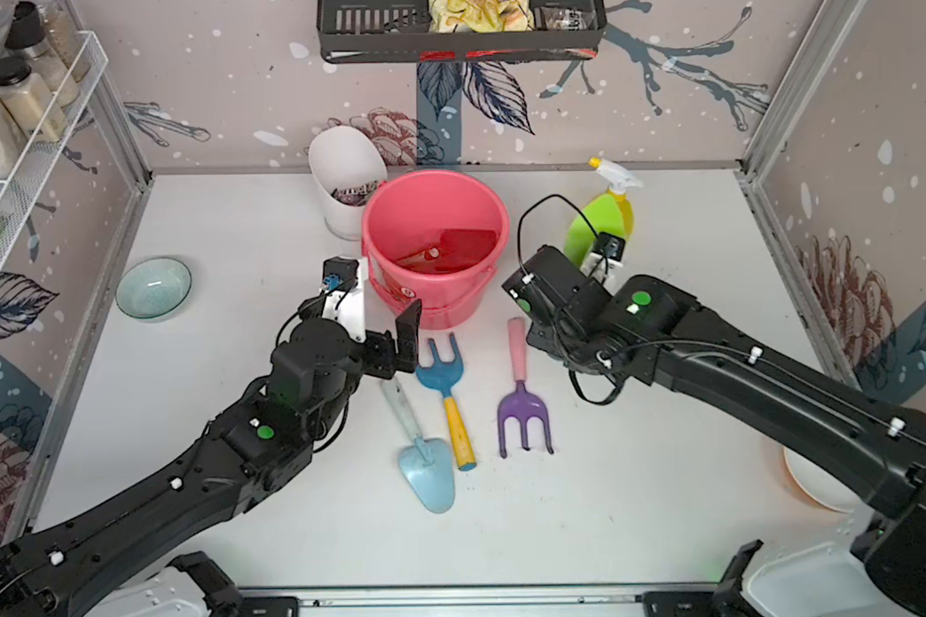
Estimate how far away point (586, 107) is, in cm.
121.1
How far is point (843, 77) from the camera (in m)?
1.018
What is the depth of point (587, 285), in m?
0.605
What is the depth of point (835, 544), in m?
0.528
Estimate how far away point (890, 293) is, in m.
0.937
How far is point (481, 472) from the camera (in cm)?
86.5
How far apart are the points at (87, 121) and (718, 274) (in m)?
1.111
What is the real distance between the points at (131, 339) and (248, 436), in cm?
49.8
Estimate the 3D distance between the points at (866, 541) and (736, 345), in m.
0.168
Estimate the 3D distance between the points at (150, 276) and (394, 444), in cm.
47.3
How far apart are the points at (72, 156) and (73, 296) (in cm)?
23.3
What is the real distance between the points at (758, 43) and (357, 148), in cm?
71.2
